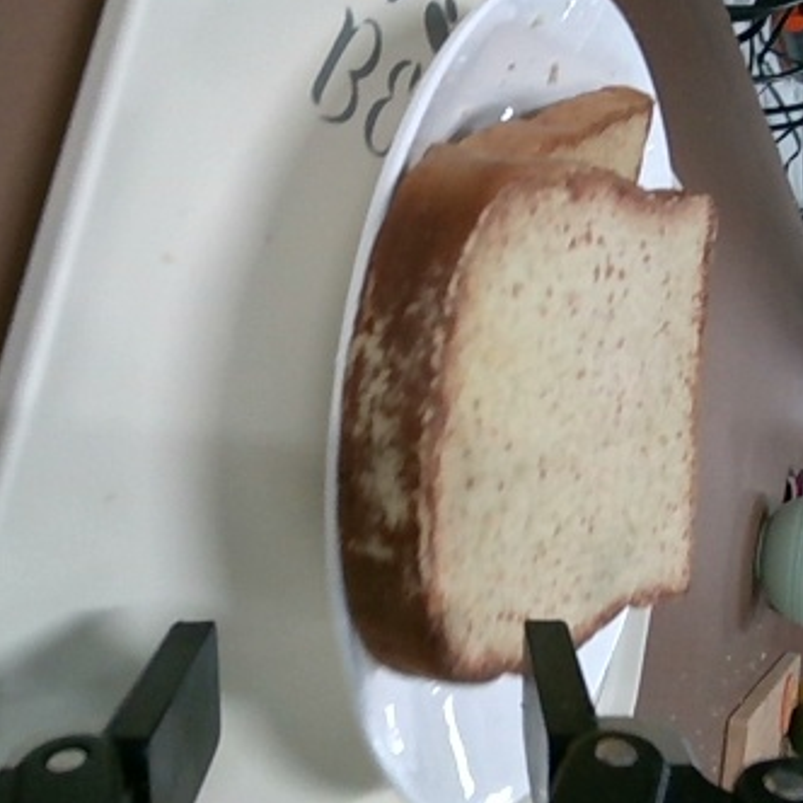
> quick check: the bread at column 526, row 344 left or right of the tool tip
Right, judging by the image.
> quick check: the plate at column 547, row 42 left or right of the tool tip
Right, judging by the image.
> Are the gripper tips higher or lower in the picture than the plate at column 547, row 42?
In the picture, the gripper tips appear lower than the plate at column 547, row 42.
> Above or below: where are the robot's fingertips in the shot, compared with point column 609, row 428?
The robot's fingertips appear below point column 609, row 428 in the shot.
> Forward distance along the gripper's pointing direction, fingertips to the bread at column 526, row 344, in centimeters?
I'd say 2.4cm.
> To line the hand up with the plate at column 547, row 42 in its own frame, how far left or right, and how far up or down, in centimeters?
Move 4.2cm to the right and 12.7cm up.
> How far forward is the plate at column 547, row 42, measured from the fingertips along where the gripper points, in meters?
0.099m.
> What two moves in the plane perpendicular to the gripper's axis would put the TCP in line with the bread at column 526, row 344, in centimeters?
Shift 2.9cm to the right and 5.4cm up.
